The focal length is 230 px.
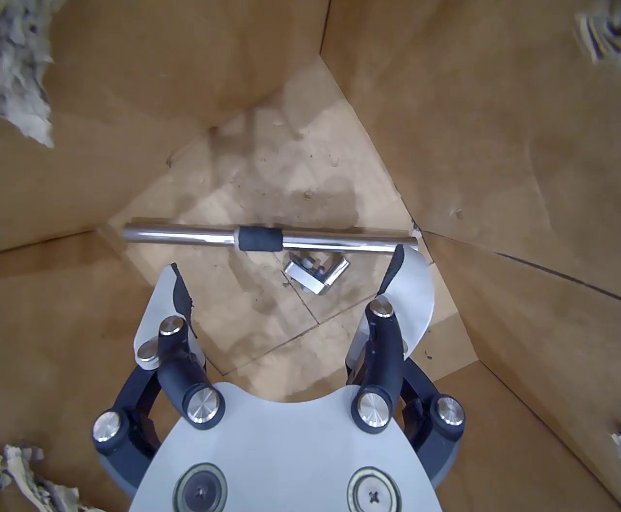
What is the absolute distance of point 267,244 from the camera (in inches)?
7.20

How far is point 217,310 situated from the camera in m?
0.21

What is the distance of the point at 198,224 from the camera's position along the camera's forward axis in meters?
0.19

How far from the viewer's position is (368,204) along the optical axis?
0.18 metres

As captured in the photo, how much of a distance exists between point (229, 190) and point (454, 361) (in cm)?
26.8

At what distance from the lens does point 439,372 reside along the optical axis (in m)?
0.23

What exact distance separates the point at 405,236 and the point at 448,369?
0.497 ft

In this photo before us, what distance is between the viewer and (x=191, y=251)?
0.20m

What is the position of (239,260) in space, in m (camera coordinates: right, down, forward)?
(-0.045, 0.005, 0.202)

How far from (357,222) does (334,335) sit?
0.345ft

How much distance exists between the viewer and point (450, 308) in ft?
0.68

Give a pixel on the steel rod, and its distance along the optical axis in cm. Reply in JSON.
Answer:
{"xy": [193, 234], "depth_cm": 18.9}

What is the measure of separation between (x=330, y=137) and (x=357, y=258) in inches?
3.90

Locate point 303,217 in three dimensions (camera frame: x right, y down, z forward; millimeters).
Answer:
(9, -29, 188)

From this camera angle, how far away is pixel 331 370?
8.79 inches
